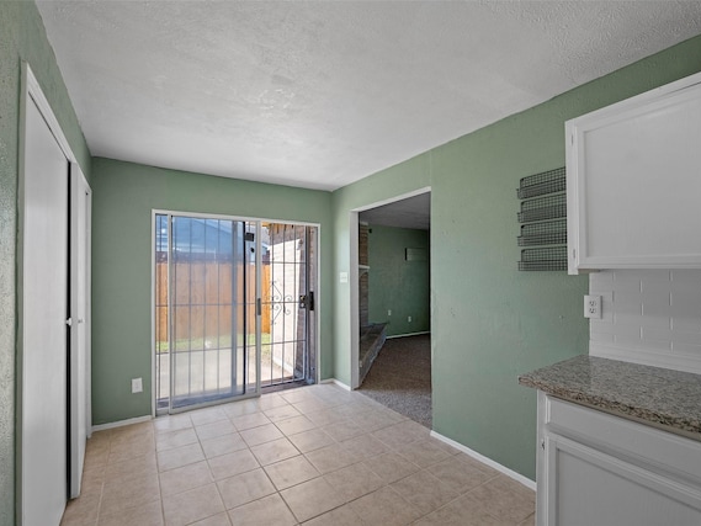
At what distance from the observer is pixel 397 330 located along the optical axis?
7549mm

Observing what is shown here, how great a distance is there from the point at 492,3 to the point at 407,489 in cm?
261

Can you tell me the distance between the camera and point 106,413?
121 inches

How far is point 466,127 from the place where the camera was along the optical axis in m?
2.59

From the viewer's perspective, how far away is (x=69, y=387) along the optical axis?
2.10 m

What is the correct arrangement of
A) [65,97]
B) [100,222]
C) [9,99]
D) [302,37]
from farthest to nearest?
[100,222] > [65,97] > [302,37] > [9,99]

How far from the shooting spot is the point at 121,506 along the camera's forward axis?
2045 mm

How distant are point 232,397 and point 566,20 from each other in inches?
156

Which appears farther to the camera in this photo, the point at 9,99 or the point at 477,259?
the point at 477,259

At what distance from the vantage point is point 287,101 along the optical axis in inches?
84.5

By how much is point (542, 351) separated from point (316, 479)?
66.2 inches

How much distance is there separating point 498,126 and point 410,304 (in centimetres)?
568

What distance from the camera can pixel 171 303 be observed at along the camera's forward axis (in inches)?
135

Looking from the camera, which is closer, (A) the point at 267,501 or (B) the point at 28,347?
(B) the point at 28,347

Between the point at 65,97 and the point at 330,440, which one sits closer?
the point at 65,97

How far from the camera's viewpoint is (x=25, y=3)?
122 cm

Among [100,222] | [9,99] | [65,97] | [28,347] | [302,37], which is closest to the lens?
[9,99]

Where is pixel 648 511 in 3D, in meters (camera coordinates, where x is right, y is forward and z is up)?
(1.05, 1.26, -0.88)

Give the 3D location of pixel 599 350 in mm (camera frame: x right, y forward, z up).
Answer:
(1355, 1946, -477)

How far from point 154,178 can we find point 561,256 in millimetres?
3473

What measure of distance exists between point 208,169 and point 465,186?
2.45 metres

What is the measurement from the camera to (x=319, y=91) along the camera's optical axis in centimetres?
204

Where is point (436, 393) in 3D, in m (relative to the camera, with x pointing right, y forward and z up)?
(0.72, 2.95, -1.09)
